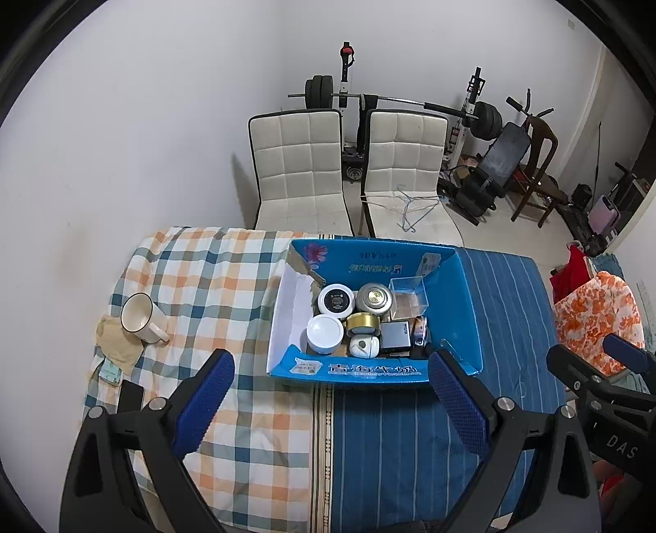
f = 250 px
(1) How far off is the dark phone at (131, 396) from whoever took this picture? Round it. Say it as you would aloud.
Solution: thirty-nine centimetres
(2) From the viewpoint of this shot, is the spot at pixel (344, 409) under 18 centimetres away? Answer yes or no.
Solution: no
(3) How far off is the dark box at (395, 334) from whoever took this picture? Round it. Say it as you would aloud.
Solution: forty-five centimetres
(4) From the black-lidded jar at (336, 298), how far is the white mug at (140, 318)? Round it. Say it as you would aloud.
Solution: forty-four centimetres
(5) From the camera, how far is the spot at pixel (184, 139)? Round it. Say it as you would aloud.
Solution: sixty-seven centimetres
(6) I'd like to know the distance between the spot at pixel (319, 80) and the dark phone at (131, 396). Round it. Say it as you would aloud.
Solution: one hundred ninety-two centimetres
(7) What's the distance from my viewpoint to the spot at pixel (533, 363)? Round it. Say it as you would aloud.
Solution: forty-three centimetres
